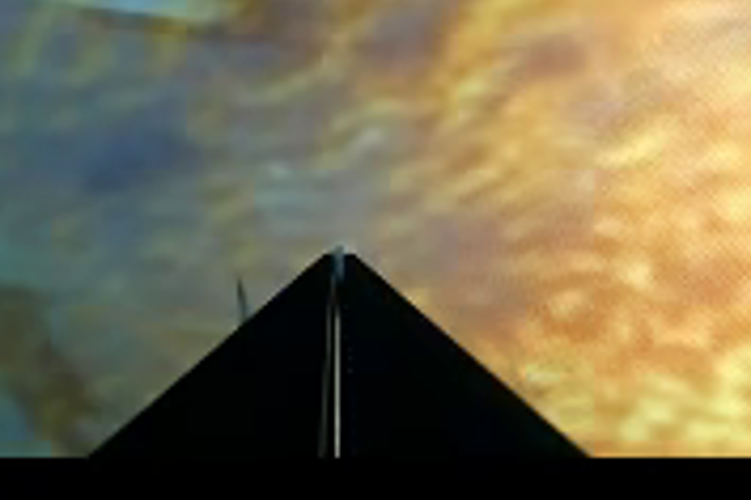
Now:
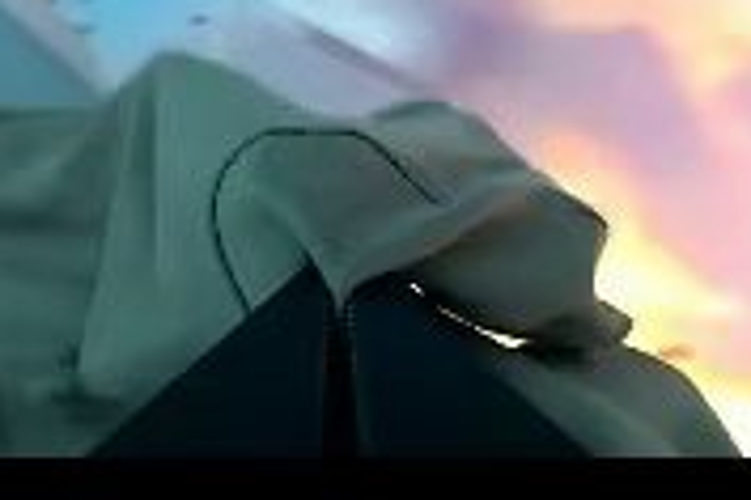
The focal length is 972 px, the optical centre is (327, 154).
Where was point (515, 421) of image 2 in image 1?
on the gripper
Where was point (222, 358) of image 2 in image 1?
on the gripper
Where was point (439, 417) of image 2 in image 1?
on the gripper
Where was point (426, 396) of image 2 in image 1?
on the gripper
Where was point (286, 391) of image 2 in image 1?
on the gripper
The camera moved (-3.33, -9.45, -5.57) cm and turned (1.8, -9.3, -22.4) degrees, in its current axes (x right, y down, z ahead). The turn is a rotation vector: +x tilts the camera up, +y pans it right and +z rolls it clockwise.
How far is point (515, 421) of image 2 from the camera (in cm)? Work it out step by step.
In image 1: it moves with the camera, so can't triangulate
Depth by eye ≈ 10.7 cm
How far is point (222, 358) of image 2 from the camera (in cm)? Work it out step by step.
In image 1: it moves with the camera, so can't triangulate
Depth by eye ≈ 12.3 cm
